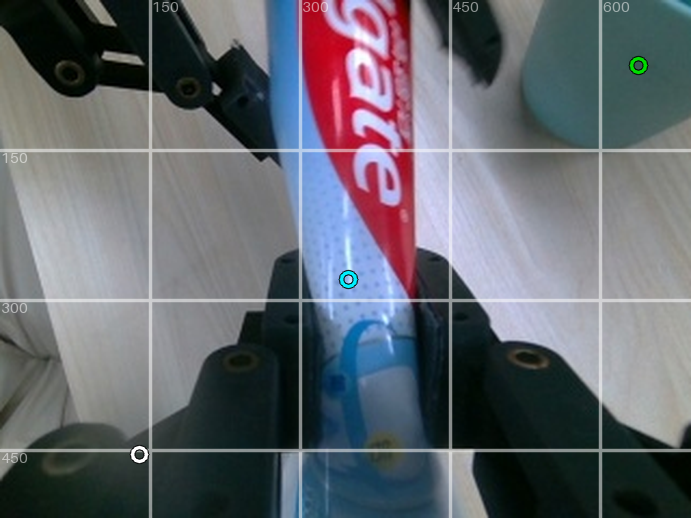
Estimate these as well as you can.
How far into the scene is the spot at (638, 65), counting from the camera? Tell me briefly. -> 6.0 inches.
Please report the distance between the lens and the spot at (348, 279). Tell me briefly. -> Roughly 3.1 inches.
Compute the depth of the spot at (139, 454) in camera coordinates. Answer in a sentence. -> The spot at (139, 454) sits about 2.3 inches away.
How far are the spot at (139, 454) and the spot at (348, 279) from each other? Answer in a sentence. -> They're about 1.6 inches apart.
